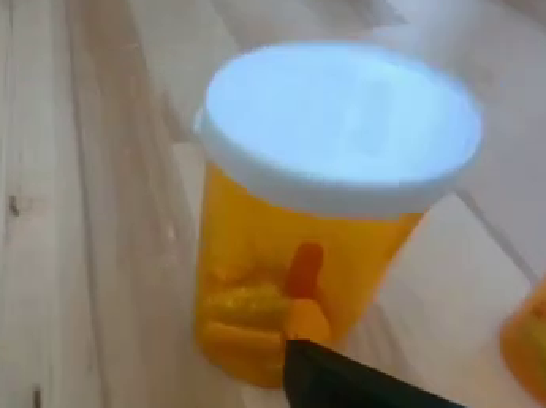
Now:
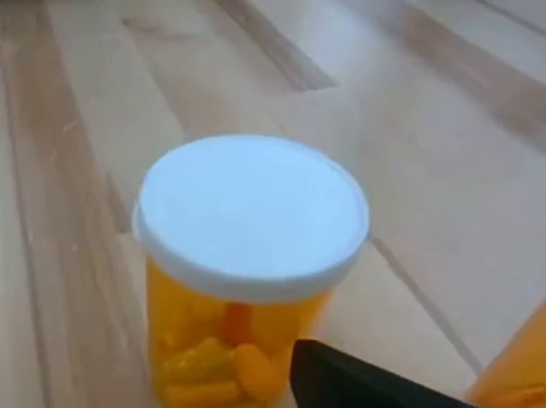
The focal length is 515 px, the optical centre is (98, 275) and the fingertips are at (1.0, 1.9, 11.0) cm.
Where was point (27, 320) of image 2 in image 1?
[77, 212]
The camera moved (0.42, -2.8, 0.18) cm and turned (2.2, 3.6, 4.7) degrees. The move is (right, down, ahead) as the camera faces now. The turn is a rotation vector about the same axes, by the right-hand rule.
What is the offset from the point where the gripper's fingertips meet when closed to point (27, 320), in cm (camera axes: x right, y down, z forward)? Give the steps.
Same point in image 1: (77, 212)
Lens distortion: small
With the camera's turn undone = (77, 212) rotated by (-2.2, -3.6, -4.7) degrees = (40, 235)
Shift in y = 235 - 320 = -85 px
Pixels from centre = 235 - 275 = -40 px
Depth = (focal length * move down - pixels from centre * move ahead) / shift = (515 * (-2.8) - (-40) * 0.18) / (-85) = (-1442 - (-7.2)) / (-85) = -1434.8 / (-85) = 16.9 cm
Right of the camera = (x - centre x) * depth / focal length = (27 - 98) * 16.9 / 515 = -2.3 cm
Down from the camera = (y - centre y) * depth / focal length = (320 - 275) * 16.9 / 515 = 1.5 cm
From the fingertips = (right, down, depth) - fingertips = (-2.3, 1.5, 16.9) - (1.0, 1.9, 11.0) = (-3.3, -0.4, 5.9) cm
Would the fingertips close on that exact spot? no
